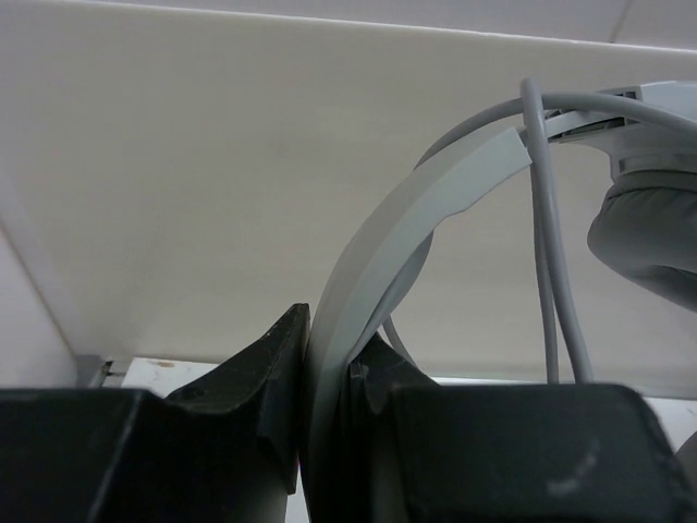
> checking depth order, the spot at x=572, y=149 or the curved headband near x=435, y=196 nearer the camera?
The curved headband near x=435, y=196
